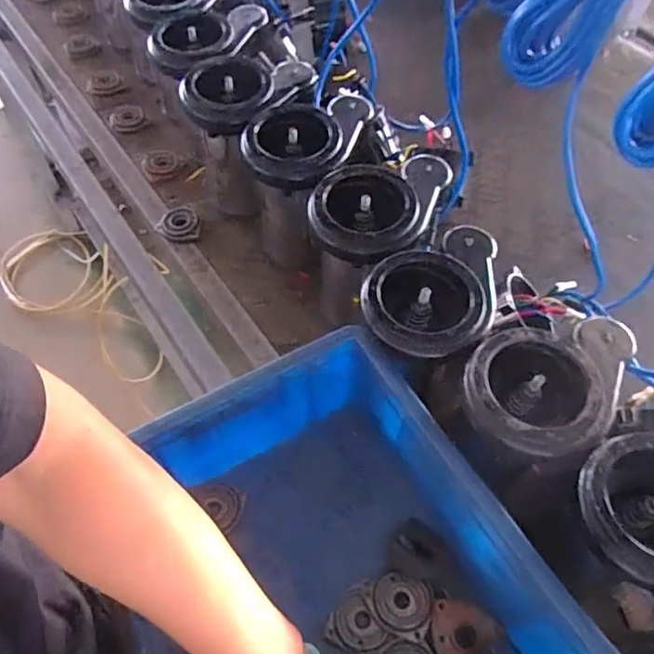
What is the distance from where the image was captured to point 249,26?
0.772 m

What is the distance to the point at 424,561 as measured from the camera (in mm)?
530

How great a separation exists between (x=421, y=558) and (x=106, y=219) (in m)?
0.630

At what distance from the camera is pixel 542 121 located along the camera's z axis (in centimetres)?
97.9

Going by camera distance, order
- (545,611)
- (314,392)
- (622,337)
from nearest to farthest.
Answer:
1. (545,611)
2. (622,337)
3. (314,392)

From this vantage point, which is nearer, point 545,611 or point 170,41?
point 545,611

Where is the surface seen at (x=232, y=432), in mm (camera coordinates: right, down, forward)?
(-109, 123, 616)

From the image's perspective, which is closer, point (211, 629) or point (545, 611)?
point (211, 629)

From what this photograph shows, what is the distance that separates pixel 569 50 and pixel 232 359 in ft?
1.562

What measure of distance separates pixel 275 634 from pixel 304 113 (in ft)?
1.866

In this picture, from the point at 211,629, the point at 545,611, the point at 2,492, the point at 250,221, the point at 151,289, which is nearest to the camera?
the point at 2,492

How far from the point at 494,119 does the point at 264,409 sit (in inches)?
25.88

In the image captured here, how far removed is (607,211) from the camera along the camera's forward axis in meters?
0.862

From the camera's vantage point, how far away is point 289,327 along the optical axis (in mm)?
770

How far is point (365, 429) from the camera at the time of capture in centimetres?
62.2

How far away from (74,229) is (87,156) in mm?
974

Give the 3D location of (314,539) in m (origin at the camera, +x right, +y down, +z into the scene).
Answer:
(-0.013, 0.224, 0.554)

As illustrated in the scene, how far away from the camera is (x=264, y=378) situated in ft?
1.696

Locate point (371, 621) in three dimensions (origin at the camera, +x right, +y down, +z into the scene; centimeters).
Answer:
(4.3, 28.5, 50.2)

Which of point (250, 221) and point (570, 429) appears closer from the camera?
point (570, 429)

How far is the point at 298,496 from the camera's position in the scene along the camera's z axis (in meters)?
0.587

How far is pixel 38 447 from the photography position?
0.923ft

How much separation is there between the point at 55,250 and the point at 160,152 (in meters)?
1.051
